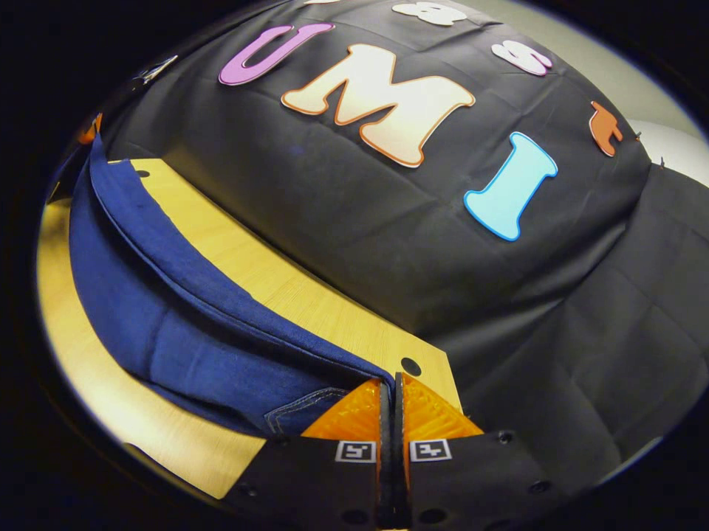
The distance between the lens and pixel 371,328 is 0.513 m.
Depth-wise, pixel 492,330 exceeds pixel 399,223 by 0.145 m.
The distance between the lens and pixel 497,119 is 0.343 m.
Between pixel 338,332 and pixel 333,430, the object deeper in the scene is pixel 338,332.
Looking through the camera, pixel 244,150 is about 0.407 m away.
The estimated distance from pixel 492,330 to pixel 338,332 is 0.476 m.
Pixel 497,119 and pixel 371,328 sit about 0.608 m from each other.
